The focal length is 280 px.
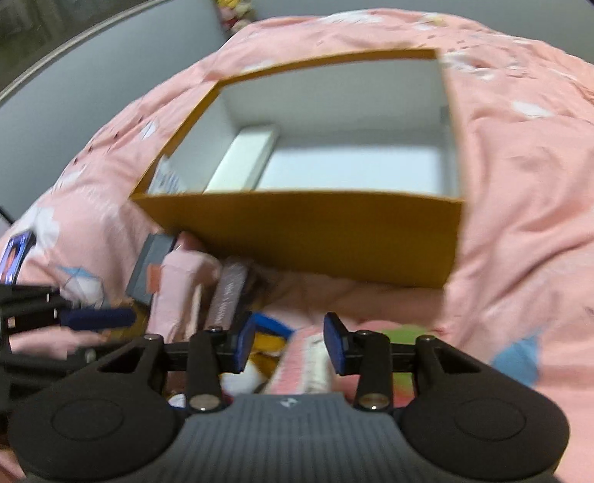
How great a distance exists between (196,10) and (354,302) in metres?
2.199

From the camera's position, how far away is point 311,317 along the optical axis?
9.94 inches

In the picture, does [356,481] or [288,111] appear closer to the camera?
[356,481]

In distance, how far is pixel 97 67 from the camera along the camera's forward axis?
100.6 centimetres

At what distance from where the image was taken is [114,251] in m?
0.277

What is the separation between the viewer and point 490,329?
159 mm

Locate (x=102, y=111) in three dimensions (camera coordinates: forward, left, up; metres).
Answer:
(1.127, 0.997, 0.681)

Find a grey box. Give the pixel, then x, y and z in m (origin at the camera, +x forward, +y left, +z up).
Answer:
(151, 268), at (0.213, 0.118, -0.022)

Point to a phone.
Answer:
(15, 257)

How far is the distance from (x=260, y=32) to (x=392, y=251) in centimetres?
111.4

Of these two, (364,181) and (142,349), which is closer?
(142,349)

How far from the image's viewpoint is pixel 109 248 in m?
0.272

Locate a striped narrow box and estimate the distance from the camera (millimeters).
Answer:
(228, 295), 236 millimeters

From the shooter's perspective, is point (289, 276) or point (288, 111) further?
point (288, 111)

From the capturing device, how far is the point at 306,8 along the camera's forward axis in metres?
1.576

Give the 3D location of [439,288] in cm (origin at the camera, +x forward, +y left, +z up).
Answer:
(22.2, -12.1, -3.9)

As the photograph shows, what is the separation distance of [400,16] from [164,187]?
1.084 m

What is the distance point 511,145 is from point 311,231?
0.245 meters

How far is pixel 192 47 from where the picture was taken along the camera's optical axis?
61.15 inches

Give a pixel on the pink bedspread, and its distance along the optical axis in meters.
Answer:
(526,184), 0.209 meters

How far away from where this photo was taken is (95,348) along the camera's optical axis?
4.91 inches

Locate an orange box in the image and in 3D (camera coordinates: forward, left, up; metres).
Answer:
(315, 230), at (0.200, -0.013, 0.008)

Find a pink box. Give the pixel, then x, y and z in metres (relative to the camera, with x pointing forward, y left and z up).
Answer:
(180, 284), at (0.211, 0.091, -0.033)
